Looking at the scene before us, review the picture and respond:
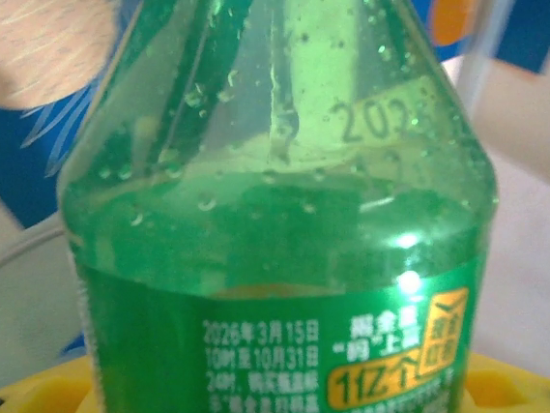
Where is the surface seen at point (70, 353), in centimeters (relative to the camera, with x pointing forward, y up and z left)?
(26.1, -10.3, 14.4)

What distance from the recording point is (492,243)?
57.2 cm

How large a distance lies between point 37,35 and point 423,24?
0.566m

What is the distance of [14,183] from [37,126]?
3.08 inches

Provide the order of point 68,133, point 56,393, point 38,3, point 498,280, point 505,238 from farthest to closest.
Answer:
point 505,238 → point 498,280 → point 68,133 → point 38,3 → point 56,393

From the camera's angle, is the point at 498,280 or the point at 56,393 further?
the point at 498,280

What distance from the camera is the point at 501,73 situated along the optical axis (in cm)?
72.0

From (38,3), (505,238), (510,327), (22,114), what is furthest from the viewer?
(505,238)

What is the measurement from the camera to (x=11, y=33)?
14.15 inches

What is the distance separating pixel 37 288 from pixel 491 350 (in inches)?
19.15

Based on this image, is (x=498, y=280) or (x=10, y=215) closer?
(x=10, y=215)

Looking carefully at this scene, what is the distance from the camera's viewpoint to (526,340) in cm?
46.4

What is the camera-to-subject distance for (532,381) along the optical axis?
0.066m

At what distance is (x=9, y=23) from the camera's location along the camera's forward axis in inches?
13.95

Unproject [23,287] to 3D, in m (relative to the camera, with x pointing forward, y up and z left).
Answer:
(0.238, -0.052, 0.161)

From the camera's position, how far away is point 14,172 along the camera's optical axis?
433 millimetres

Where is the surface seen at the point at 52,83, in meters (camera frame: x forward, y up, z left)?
(0.403, 0.131, 0.238)

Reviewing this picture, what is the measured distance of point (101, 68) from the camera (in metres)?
0.420

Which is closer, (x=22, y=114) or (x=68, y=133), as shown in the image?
(x=22, y=114)

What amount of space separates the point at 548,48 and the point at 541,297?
41.6cm

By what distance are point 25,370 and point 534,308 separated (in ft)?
1.845

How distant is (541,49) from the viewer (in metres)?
0.644

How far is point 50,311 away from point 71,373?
211 mm
